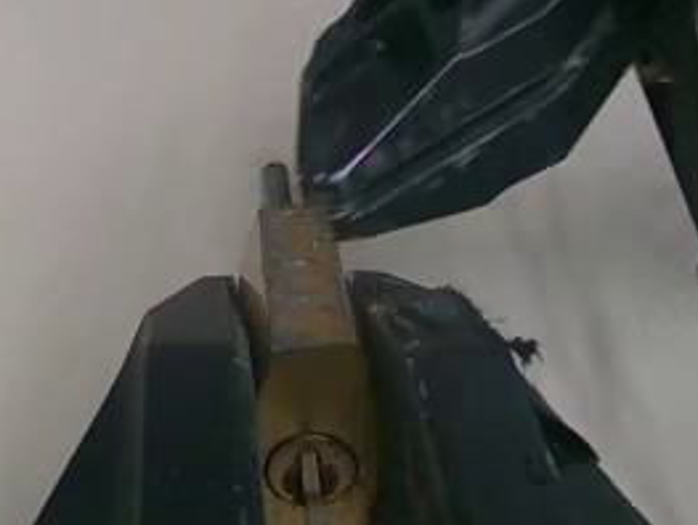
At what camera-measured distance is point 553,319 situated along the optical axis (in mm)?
347

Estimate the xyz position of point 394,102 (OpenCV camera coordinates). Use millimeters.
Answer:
(5, -19, 122)

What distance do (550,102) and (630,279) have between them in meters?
0.251

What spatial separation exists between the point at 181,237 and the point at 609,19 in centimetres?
21.4

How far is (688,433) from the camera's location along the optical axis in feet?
1.071

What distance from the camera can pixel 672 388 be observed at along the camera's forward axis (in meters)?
0.339

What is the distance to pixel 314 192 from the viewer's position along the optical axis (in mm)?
118

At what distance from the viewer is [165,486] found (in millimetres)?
69

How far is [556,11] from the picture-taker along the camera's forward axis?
5.19 inches

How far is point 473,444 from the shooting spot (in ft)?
0.228

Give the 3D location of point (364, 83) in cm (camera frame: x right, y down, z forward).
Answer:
(0.2, -2.1, 12.5)

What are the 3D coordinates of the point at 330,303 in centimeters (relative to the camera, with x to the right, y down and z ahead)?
(-0.2, 0.3, 8.9)

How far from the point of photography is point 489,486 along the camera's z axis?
0.068 m

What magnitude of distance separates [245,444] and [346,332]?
0.041 ft

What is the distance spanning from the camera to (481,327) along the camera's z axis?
0.295ft

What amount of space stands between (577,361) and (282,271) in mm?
252
